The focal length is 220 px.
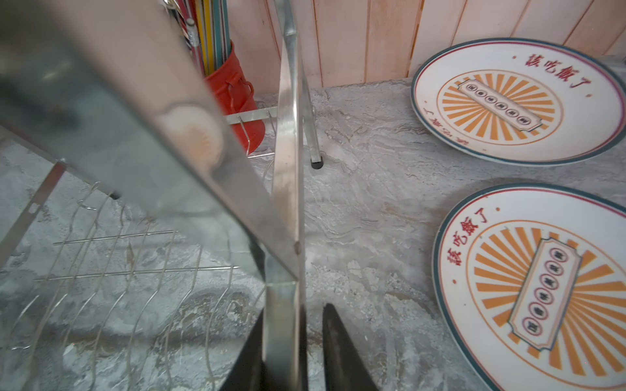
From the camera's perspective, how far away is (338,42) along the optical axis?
0.329 m

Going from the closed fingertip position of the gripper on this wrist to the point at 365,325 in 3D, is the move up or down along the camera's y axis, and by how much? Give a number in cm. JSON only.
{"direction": "down", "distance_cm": 5.9}

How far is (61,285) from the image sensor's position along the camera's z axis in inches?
10.92

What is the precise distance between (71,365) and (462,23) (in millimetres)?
597

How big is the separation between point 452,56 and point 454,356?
1.117 feet

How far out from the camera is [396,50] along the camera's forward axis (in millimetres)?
325

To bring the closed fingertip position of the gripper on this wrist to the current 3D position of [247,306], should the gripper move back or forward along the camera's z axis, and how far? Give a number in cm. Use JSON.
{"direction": "forward", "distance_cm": 12.5}

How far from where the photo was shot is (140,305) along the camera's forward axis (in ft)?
0.797

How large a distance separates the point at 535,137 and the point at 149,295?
46.2 centimetres

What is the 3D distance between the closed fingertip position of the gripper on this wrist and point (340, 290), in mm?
127

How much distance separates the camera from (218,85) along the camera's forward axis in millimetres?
237

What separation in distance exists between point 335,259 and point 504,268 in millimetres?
146

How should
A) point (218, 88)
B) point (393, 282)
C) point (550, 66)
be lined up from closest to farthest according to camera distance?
point (393, 282)
point (218, 88)
point (550, 66)

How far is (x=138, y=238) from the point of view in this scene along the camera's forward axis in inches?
11.39

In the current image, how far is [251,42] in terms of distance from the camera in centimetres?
34.5

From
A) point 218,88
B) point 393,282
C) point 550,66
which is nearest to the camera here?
point 393,282

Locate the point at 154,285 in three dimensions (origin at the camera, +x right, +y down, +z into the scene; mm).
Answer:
(-164, 101, 251)

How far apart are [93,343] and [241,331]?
0.554 ft

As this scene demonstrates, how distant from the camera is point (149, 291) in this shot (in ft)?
0.818

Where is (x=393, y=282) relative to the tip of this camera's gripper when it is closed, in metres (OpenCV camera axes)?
(0.090, 0.029, 0.109)

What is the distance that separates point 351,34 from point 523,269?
0.327 metres

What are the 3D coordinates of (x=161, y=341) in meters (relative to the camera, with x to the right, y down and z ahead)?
(-0.137, 0.142, 0.220)

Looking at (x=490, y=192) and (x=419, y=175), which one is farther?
(x=419, y=175)

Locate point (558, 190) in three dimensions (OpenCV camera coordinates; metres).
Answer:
(0.239, -0.002, 0.200)

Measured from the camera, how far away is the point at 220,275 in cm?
24.1

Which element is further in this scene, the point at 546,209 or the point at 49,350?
the point at 49,350

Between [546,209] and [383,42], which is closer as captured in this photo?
[546,209]
